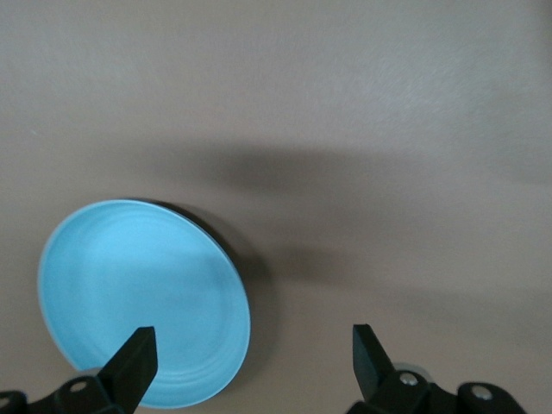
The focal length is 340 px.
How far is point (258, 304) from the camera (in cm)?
29.7
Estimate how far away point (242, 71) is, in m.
0.253
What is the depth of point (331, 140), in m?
0.253
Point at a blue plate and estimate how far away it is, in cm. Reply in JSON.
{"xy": [127, 265], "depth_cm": 31.1}
